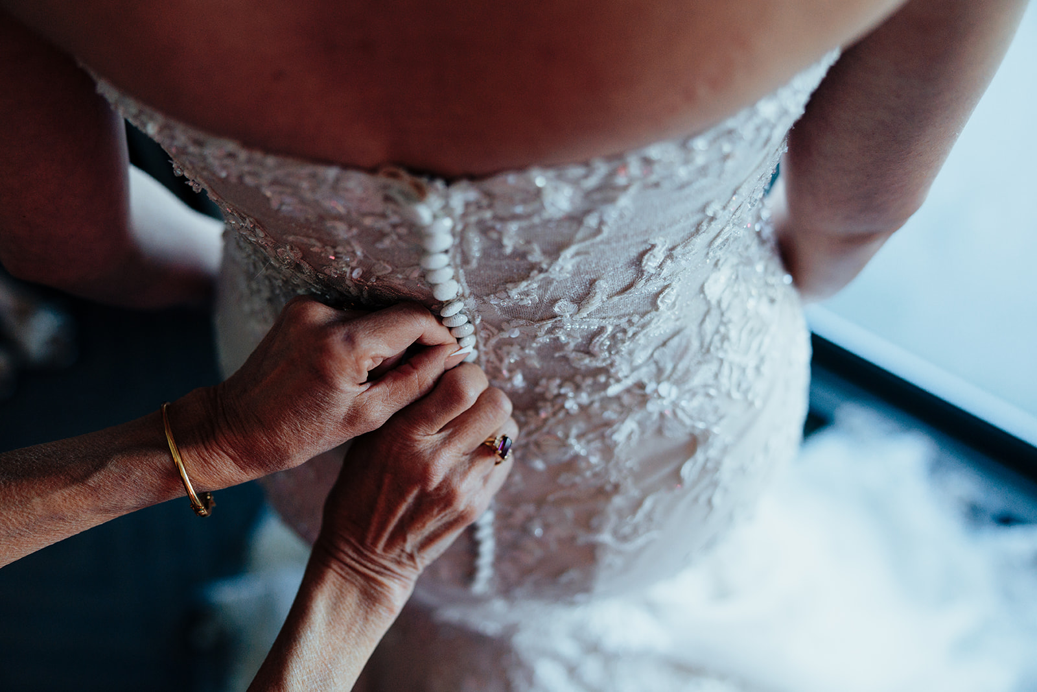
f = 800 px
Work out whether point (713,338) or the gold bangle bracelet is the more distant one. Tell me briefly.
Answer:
Point (713,338), by depth.
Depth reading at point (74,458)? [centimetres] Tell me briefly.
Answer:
Depth: 40.2 cm.
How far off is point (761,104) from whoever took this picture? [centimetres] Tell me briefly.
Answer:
31.5 cm or so.
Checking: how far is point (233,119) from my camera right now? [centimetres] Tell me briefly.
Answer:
31.3 cm or so.
